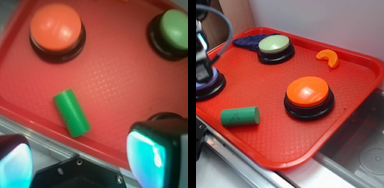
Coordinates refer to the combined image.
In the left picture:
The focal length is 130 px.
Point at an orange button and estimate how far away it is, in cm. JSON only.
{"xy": [55, 26], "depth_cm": 17.5}
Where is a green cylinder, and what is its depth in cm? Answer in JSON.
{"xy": [71, 113], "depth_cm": 17.5}
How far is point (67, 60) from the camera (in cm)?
20.3
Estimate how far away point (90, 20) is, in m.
0.217
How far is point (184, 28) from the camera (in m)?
0.190
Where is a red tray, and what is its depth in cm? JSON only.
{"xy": [13, 82], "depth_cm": 19.8}
